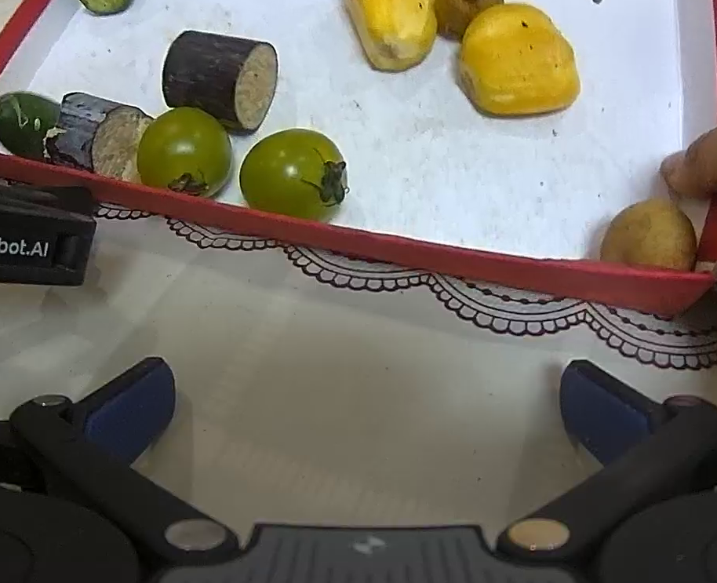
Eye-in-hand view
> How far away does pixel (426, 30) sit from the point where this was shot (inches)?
8.0 inches.
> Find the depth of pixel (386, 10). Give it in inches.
7.9 inches.
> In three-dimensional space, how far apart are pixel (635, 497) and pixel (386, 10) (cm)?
19.0 centimeters.
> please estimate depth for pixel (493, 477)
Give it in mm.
138 millimeters.
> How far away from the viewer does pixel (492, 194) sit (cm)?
19.4 centimeters.
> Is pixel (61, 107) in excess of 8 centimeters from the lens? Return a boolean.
True
